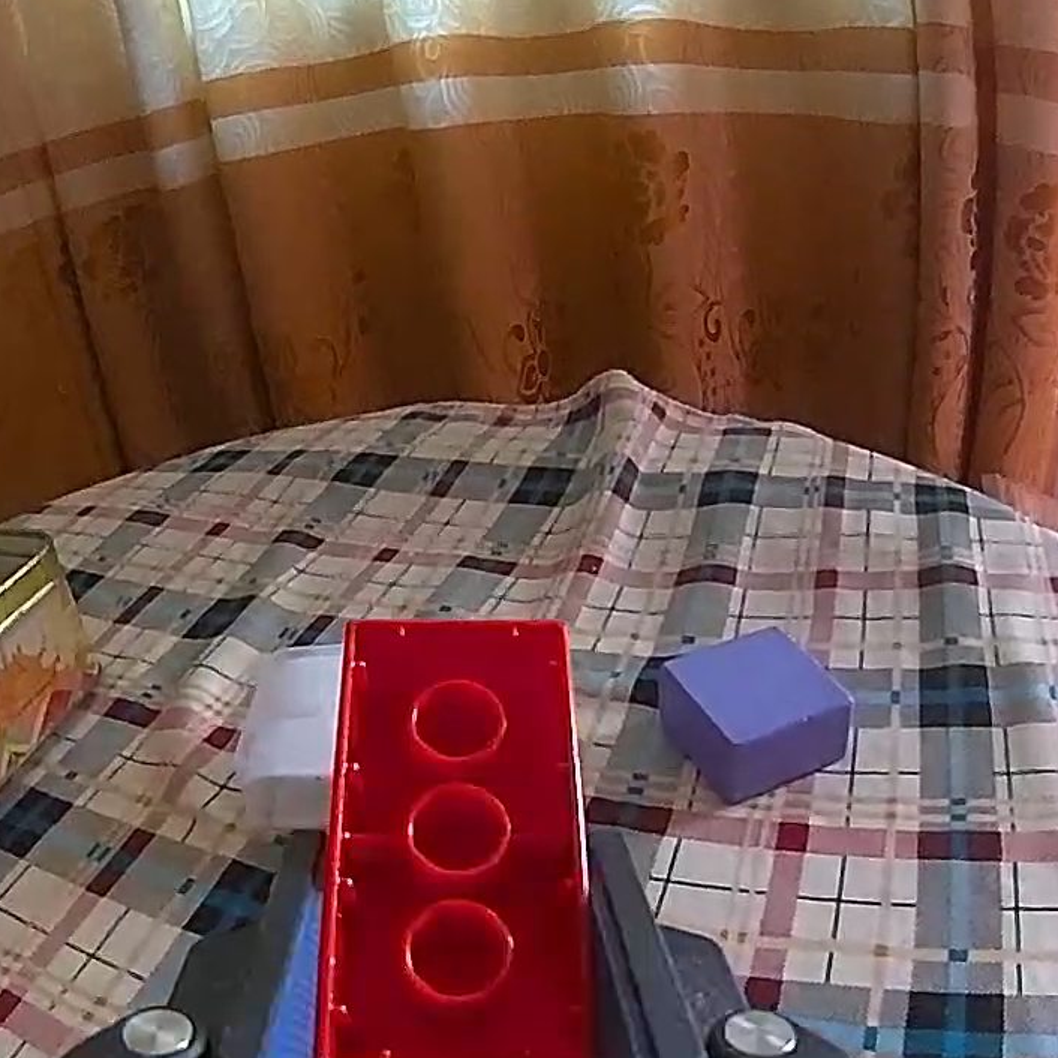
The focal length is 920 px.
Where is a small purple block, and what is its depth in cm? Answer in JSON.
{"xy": [757, 714], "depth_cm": 21.6}
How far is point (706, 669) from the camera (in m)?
0.233
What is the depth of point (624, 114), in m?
0.528
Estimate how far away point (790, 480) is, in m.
0.329
